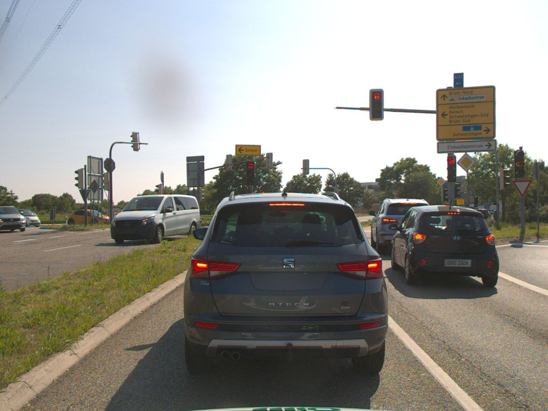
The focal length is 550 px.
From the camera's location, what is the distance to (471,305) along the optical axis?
8.40 metres

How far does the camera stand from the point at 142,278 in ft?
32.5

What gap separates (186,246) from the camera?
1596 centimetres

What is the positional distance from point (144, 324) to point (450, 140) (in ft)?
68.5

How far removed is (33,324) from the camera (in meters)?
6.11

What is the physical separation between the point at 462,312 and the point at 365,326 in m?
4.20

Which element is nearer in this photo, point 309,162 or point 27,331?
point 27,331

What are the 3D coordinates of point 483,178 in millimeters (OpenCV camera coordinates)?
(24841, -3008, 65817)

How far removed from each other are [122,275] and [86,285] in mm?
1419

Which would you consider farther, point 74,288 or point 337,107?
point 337,107

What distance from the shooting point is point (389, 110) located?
84.1 ft

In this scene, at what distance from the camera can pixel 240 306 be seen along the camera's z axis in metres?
4.31

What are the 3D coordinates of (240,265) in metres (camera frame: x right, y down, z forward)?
(-0.27, 0.46, 4.44)

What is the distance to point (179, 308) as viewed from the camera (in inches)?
315

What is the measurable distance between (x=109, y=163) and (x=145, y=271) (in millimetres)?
27762

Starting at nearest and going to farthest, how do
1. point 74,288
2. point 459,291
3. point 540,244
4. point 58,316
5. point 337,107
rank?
point 58,316, point 74,288, point 459,291, point 540,244, point 337,107

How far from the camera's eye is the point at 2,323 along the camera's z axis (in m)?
6.12

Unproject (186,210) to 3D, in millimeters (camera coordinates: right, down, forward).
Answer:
(-3739, 214, 23686)

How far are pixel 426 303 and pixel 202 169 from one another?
147 ft

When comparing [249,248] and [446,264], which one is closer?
[249,248]

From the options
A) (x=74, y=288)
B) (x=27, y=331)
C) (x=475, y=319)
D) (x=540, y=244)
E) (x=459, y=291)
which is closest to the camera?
(x=27, y=331)

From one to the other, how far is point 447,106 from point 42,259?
18261 mm

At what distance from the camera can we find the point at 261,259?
14.2ft
